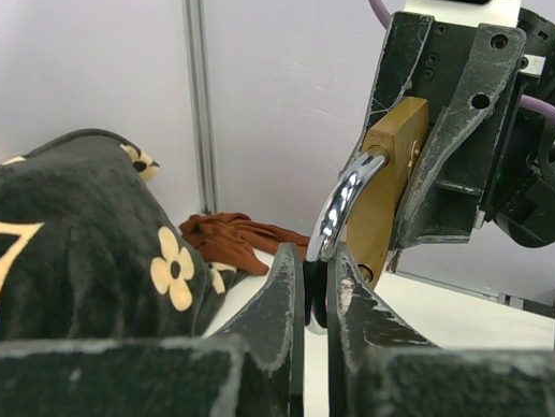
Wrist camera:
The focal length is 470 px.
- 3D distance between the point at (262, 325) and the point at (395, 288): 71 cm.
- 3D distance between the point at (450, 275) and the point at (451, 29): 70 cm.
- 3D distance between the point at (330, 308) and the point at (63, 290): 49 cm.
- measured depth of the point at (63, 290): 52 cm.
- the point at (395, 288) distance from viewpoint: 76 cm.
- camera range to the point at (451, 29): 21 cm.
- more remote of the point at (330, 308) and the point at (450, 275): The point at (450, 275).
